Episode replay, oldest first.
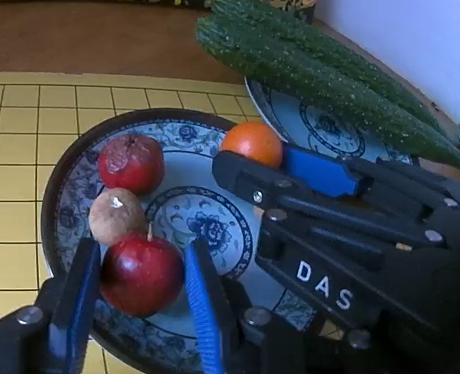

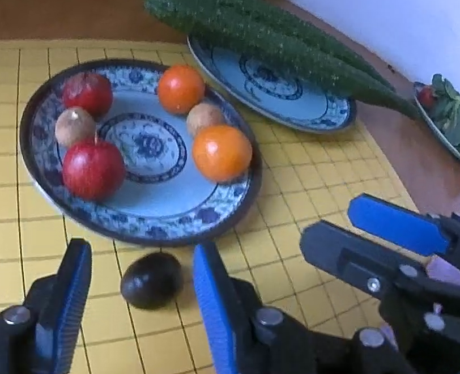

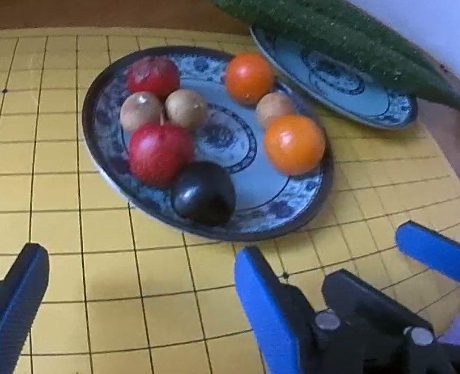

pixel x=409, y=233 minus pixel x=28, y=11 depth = -6 centimeters
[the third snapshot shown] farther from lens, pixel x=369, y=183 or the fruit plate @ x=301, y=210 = pixel x=369, y=183
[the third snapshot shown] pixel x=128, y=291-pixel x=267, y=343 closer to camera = pixel x=267, y=343
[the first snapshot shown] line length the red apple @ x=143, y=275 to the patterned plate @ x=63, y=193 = 6 centimeters
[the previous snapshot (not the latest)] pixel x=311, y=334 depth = 8 centimeters
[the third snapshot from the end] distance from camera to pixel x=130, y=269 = 11 centimeters
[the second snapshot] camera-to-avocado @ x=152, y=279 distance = 14 centimeters
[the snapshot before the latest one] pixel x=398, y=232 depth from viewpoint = 17 centimeters
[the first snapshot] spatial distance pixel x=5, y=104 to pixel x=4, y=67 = 4 centimeters
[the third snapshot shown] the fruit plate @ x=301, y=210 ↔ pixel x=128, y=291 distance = 9 centimeters
